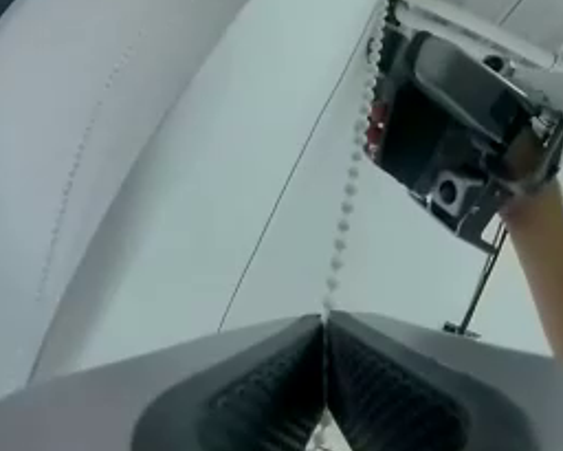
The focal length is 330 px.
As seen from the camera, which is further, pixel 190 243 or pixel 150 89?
pixel 190 243

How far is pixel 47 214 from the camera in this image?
0.688 feet

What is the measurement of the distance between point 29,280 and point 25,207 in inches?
1.96

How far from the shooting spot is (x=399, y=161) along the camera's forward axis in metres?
0.231

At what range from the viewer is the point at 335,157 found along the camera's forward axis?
1724mm

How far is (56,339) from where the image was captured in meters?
0.215

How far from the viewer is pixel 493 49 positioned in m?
1.475

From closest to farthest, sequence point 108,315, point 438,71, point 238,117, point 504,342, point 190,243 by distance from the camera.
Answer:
point 438,71, point 108,315, point 238,117, point 190,243, point 504,342

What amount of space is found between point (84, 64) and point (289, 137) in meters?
0.498

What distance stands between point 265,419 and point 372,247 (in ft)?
5.525

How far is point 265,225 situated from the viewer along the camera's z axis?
98.3 cm

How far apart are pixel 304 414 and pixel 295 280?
5.178ft

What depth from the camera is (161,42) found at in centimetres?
21.7

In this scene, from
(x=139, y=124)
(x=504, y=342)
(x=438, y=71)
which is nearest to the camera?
(x=438, y=71)

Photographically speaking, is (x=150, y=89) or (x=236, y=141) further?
(x=236, y=141)

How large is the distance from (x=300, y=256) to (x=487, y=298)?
1079mm

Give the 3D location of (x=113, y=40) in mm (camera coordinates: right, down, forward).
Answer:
(-134, -136, 220)

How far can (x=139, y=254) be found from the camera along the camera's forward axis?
11.20 inches

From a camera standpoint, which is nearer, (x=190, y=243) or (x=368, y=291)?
(x=190, y=243)

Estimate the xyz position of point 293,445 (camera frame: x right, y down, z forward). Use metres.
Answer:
(0.002, 0.073, 0.104)

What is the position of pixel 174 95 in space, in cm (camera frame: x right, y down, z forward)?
(-7.5, -8.6, 21.2)

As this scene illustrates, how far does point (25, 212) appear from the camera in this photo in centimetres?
21.1

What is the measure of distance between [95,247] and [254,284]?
55.50 inches
